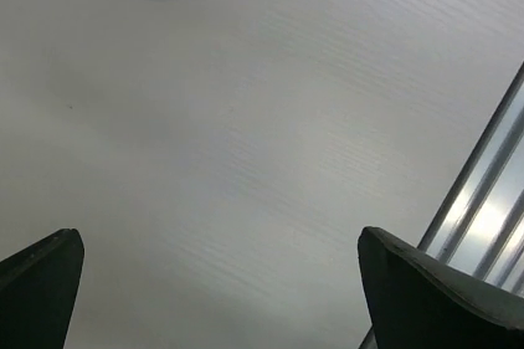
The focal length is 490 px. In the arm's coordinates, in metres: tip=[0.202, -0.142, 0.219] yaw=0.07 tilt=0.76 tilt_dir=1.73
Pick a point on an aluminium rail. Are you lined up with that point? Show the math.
Aluminium rail: pixel (518, 167)
Where the gripper would land if it went straight down: (246, 172)
Error right in the picture: about 0.193 m
Error up in the picture: about 0.005 m
Picture right, in the arm's axes = (cos(yaw), sin(yaw)) = (cos(0.07), sin(0.07)) = (0.998, 0.070)
Picture up, in the arm's axes = (-sin(yaw), cos(yaw)) = (-0.070, 0.998)
Move = error right * picture right + error up * picture up = 0.193 * (0.998, 0.070) + 0.005 * (-0.070, 0.998) = (0.192, 0.019) m
Goal = tip + move = (0.202, -0.142) + (0.192, 0.019) = (0.394, -0.123) m
Distance to move = sqrt(0.192^2 + 0.019^2) = 0.193 m
Lined up (within 0.02 m)? 0.193 >= 0.02, so no
